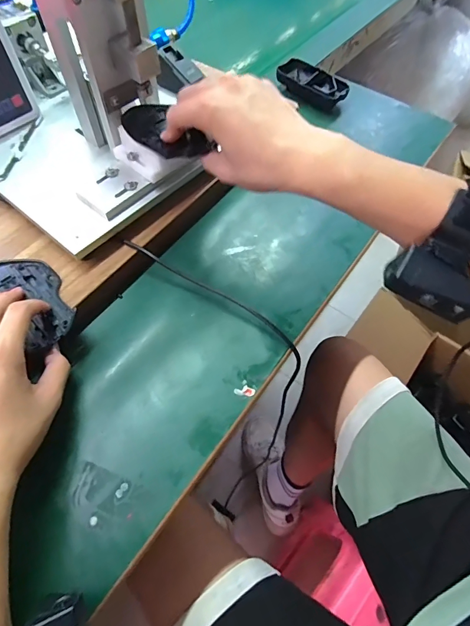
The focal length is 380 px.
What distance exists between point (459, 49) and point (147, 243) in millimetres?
1289

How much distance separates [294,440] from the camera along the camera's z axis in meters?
0.712

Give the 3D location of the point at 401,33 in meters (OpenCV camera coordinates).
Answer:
(0.537, -0.903, 1.222)

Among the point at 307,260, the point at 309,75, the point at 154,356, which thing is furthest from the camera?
the point at 309,75

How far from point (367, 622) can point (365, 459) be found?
212 mm

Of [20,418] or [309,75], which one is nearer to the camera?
[20,418]

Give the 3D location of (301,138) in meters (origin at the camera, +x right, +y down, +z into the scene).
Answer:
(0.050, -0.133, 0.289)

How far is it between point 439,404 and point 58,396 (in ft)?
2.969

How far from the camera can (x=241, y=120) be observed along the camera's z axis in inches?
11.42

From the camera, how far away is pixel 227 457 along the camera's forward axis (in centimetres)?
104.1

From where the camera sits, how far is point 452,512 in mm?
433

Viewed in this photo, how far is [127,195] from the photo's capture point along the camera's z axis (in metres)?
0.387

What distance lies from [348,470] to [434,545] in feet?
0.408

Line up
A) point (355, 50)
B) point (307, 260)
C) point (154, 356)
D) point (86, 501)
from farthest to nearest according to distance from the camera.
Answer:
point (355, 50), point (307, 260), point (154, 356), point (86, 501)

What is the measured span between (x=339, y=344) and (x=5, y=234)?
47.6 cm

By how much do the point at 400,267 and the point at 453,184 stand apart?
0.242 ft

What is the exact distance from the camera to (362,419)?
0.497m

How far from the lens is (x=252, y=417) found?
1054 mm

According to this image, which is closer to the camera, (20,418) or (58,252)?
(20,418)

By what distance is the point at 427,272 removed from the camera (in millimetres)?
276

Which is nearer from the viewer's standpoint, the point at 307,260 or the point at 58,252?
the point at 58,252

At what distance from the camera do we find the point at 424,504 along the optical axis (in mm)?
445

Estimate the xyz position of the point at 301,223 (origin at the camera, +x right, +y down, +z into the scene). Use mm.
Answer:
(80, -108, 454)
